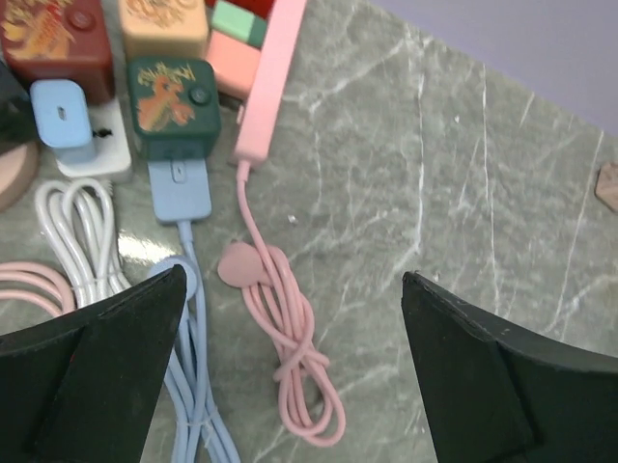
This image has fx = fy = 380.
[request] In the frame, is the green plug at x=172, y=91 left or right of the gripper jaws?
[reply] left
[request] To bring the pink power strip into line with the stationary gripper, toward which side of the picture should it be moved?
[reply] right
